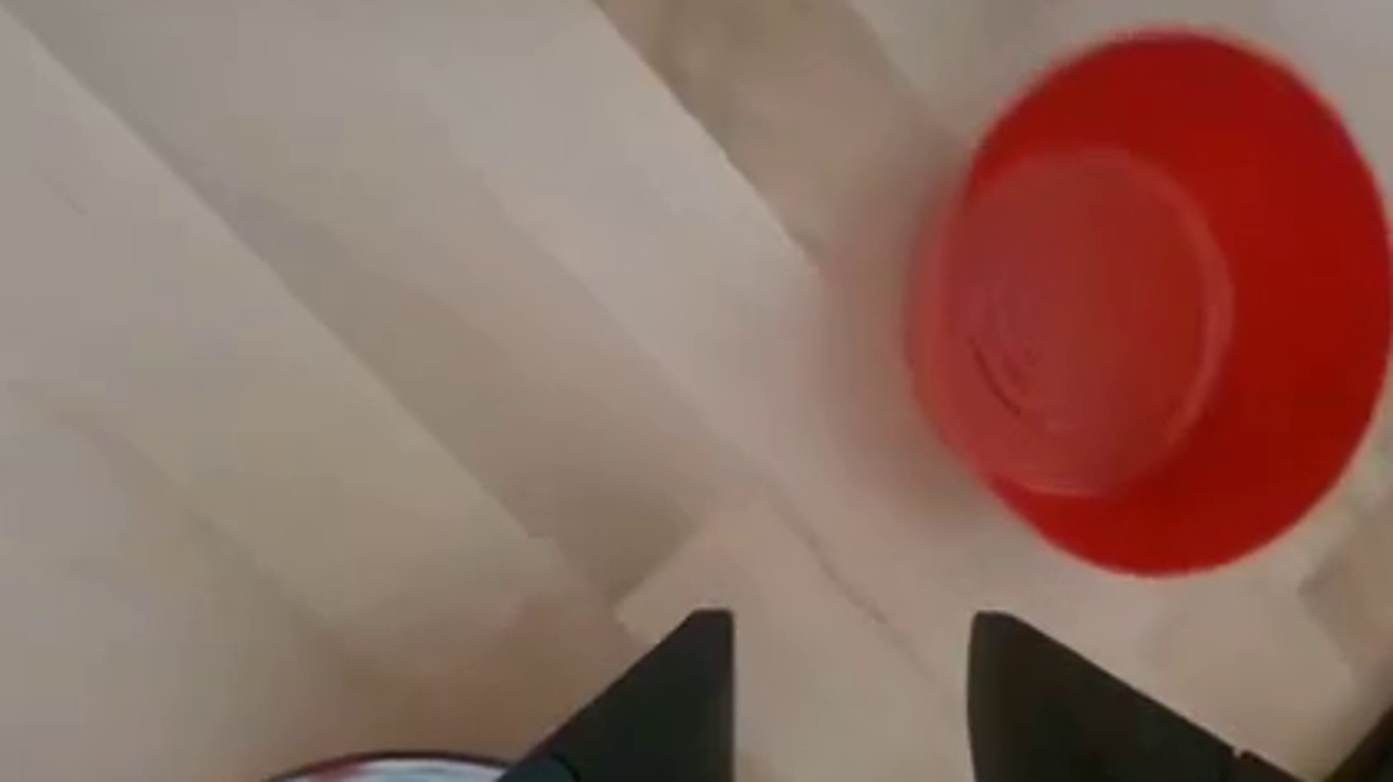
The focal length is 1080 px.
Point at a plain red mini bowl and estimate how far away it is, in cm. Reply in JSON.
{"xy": [1150, 328], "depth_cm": 27.7}
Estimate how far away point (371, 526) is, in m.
0.23
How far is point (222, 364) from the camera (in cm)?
22.6
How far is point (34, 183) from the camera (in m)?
0.22
